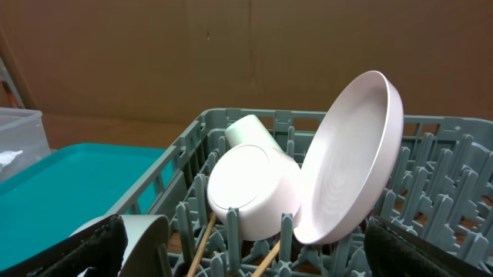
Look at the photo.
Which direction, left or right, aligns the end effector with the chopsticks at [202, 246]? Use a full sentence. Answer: With the gripper as reference, the chopsticks at [202, 246] sits to the left.
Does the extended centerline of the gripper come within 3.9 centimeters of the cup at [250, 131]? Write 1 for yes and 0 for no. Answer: 0
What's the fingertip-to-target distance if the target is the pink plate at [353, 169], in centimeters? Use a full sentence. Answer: The pink plate at [353, 169] is located 19.4 centimeters from the end effector's fingertips.
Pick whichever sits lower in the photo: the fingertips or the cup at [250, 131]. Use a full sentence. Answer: The fingertips are lower in the photo.
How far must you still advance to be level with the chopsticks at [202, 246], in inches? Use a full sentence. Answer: The axial distance from the jaws to the chopsticks at [202, 246] is 5.3 inches.
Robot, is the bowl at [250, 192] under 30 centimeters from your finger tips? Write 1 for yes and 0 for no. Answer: 1
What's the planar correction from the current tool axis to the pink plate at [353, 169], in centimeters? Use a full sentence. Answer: To line the gripper up with the pink plate at [353, 169] in its own frame, it should move 11.1 centimeters right and 6.4 centimeters down.
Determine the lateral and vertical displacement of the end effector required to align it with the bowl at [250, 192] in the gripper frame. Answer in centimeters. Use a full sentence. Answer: To line the gripper up with the bowl at [250, 192] in its own frame, it should move 0.6 centimeters right and 8.6 centimeters down.
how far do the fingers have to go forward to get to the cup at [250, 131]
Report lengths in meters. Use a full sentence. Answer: Looking down the gripper's axis, the fingertips are behind the cup at [250, 131] by 0.260 meters.
